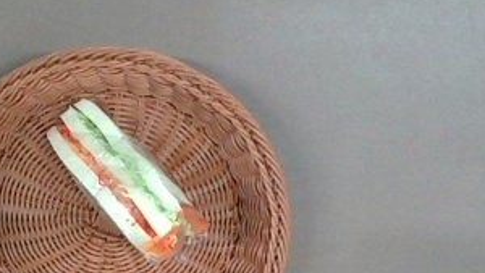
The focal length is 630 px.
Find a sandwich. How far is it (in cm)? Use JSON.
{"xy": [128, 186], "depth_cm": 44.9}
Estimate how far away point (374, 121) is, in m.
0.550
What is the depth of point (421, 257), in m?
0.578
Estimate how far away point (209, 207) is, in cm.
54.8
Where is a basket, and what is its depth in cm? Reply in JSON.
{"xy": [39, 272], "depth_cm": 55.7}
